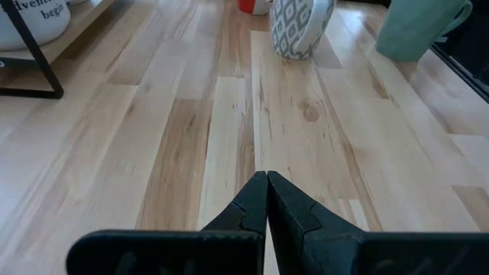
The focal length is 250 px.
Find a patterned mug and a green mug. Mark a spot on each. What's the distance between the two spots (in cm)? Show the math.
Patterned mug: at (299, 16), depth ≈ 30.3 cm
Green mug: at (420, 21), depth ≈ 33.8 cm
Difference in the image plane ≈ 17.5 cm
Depth difference = 33.8 − 30.3 = 3.5 cm
Total distance = √(difference in the image plane² + depth difference²) = √(17.5² + 3.5²) = 17.8 cm
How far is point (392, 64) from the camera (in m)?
0.38
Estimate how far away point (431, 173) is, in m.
0.23
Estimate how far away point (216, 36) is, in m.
0.39
